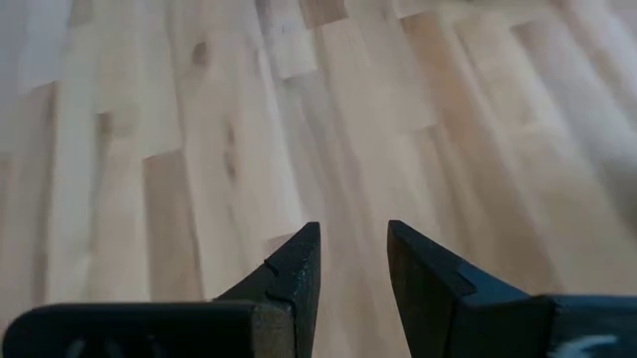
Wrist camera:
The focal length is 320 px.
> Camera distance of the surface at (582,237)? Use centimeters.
The depth is 22.8cm.
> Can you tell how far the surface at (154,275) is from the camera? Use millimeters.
That's 256mm.
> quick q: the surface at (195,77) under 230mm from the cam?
no
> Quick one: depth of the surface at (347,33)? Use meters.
Maybe 0.312m.
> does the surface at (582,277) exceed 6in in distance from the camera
yes
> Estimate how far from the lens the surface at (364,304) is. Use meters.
Around 0.231m.
